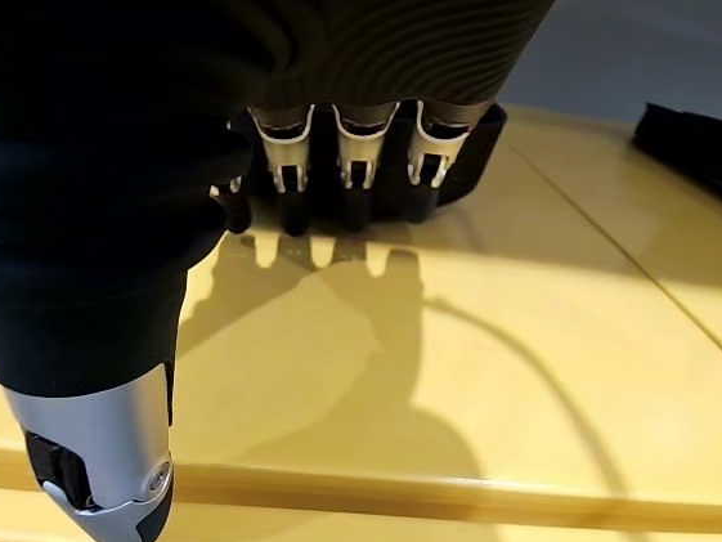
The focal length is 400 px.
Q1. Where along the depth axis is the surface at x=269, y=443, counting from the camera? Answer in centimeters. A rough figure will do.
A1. It's 10 cm away.

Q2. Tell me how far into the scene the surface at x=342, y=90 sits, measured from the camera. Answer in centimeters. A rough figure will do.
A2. Approximately 9 cm.

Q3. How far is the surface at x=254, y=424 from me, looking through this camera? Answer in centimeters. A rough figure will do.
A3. It's roughly 11 cm from the lens.

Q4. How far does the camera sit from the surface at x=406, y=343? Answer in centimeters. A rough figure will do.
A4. About 14 cm.

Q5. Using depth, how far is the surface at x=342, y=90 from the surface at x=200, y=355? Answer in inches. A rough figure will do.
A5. Around 3 in, point to point.

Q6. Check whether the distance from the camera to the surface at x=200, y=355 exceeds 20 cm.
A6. no

